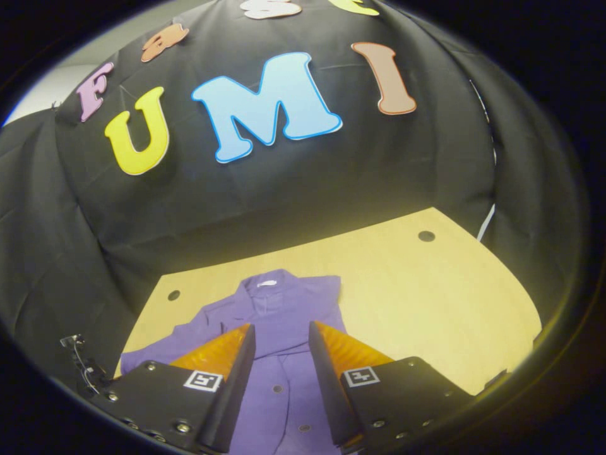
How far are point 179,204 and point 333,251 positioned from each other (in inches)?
20.15

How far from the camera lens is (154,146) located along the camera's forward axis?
1.455 ft

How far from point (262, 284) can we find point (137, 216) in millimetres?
523

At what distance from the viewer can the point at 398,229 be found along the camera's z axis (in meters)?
0.620

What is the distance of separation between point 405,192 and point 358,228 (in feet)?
0.726

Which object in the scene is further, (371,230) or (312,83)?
(371,230)

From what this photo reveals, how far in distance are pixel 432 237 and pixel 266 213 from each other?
52.0cm

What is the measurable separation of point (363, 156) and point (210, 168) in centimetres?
44.1

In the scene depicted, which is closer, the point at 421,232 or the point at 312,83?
the point at 312,83

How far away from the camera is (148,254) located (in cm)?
62.2

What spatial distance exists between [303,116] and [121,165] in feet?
1.997

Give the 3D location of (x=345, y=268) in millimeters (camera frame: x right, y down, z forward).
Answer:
(116, 122, 525)

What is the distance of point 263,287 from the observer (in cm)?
51.1

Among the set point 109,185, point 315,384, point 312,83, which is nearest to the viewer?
point 315,384

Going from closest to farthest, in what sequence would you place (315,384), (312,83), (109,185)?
(315,384) → (312,83) → (109,185)

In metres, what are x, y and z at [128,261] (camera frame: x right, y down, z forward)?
(-0.750, 0.168, 0.626)

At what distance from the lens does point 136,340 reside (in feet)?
1.149

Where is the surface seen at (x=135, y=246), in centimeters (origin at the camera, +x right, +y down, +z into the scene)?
(-65.5, 8.3, 59.5)

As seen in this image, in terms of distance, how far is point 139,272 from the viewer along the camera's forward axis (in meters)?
0.660

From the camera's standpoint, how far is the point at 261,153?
0.502 meters

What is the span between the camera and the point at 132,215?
21.04 inches

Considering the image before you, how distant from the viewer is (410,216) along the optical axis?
2.191 ft

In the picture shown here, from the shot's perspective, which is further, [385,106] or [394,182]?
[394,182]
